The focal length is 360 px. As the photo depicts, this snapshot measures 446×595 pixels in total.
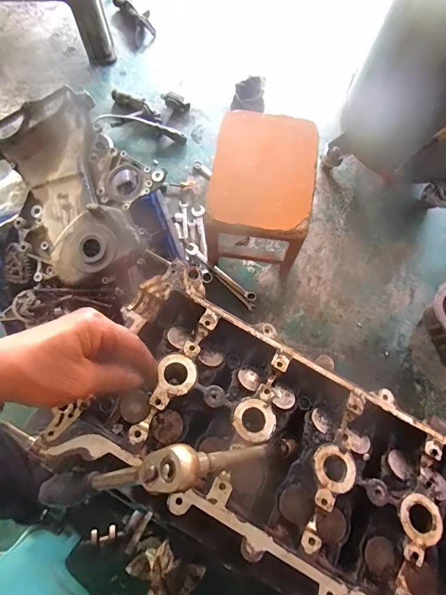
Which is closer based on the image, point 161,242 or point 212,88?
point 161,242

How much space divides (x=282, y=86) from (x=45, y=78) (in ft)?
2.47

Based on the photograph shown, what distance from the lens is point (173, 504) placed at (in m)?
0.31

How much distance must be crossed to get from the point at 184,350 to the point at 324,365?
0.15 m

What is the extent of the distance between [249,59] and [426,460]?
127.0 cm

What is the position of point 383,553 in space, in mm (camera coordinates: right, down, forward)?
(148, 236, 334)

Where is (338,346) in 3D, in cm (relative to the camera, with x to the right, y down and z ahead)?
(28.9, 12.2, 90.4)

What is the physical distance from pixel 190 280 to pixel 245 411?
15.4 centimetres

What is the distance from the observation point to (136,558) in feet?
2.42

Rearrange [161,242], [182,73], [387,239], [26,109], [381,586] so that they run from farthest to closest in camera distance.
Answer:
[182,73] > [387,239] > [161,242] > [26,109] > [381,586]

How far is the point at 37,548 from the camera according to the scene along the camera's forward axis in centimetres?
63.6

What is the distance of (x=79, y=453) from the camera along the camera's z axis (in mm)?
313

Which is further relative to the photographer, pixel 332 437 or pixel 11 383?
pixel 332 437

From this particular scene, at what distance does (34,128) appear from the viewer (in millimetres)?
753

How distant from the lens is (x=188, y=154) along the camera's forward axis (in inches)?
41.78

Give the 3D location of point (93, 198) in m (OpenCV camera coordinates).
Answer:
(-0.269, -0.207, 0.754)

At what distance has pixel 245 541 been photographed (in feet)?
0.99

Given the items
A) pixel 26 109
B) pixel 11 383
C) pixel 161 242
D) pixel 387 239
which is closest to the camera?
pixel 11 383

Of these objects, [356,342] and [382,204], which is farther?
[382,204]

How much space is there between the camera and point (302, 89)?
1.21m

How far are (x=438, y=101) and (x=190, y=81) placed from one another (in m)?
0.71

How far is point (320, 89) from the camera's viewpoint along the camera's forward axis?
1.21 m

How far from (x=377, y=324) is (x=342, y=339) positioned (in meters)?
0.10
